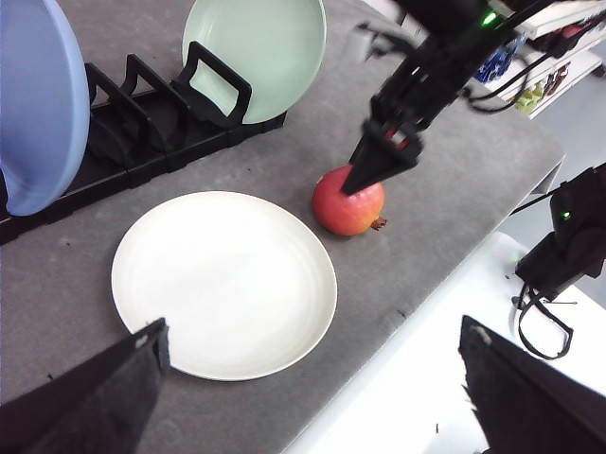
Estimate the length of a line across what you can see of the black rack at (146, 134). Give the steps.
Physical size ≈ 12.7 cm
Edge pixels: (95, 66), (144, 182)
Apparent size = √((144 − 95)² + (182 − 66)²) = 126 px
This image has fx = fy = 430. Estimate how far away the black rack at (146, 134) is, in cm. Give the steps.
Distance = focal length × physical size ÷ apparent size = 430 × 12.7 ÷ 126 = 43.3 cm
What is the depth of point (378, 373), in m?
0.41
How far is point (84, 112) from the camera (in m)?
0.32
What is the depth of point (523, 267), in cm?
55.6
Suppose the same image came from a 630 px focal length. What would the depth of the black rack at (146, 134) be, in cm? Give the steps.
Distance = focal length × physical size ÷ apparent size = 630 × 12.7 ÷ 126 = 63.5 cm
